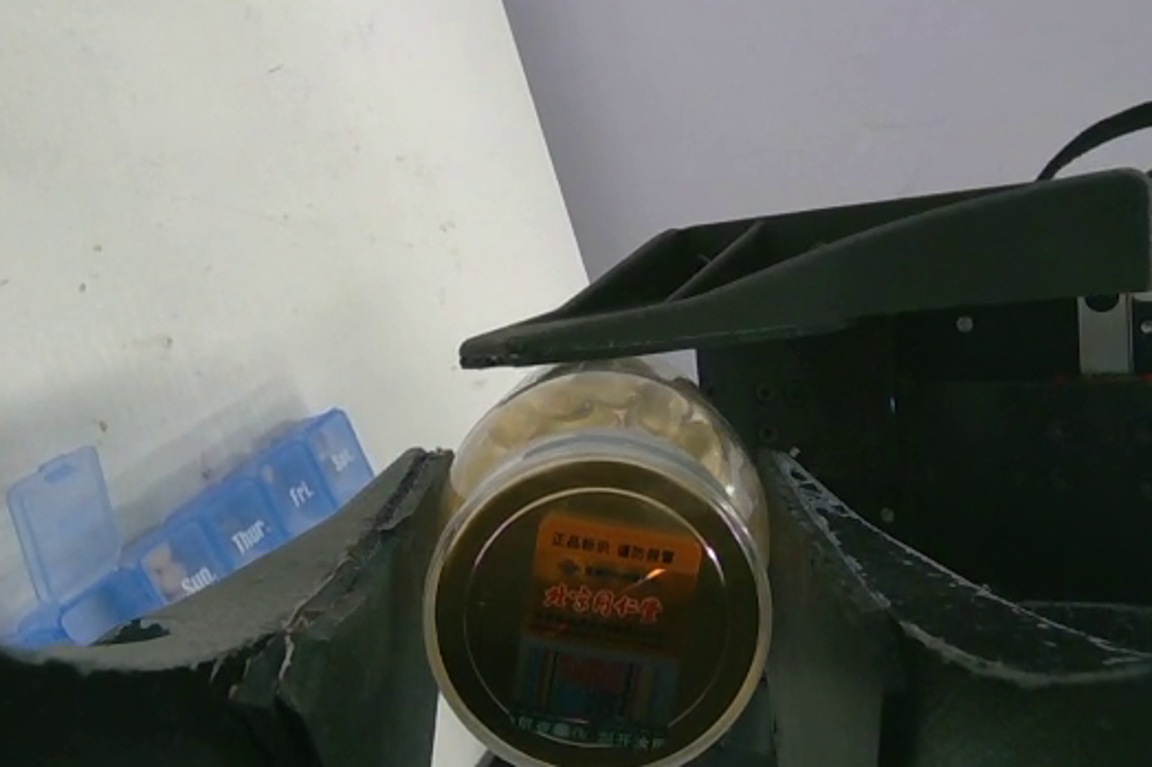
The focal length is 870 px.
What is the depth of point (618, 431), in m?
0.120
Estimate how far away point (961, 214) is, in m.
0.154
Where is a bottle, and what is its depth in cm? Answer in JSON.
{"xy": [599, 625], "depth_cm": 11.4}
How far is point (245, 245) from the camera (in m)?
0.359
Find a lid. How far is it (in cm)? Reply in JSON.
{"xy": [62, 510], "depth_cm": 23.3}
